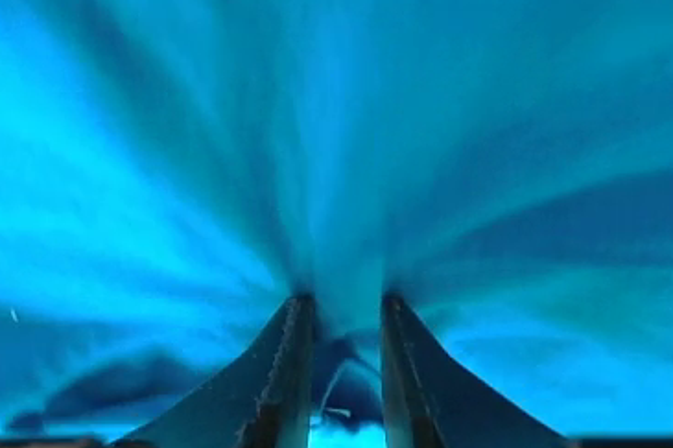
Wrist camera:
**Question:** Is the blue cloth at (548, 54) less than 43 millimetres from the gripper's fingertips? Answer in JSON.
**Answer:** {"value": false}

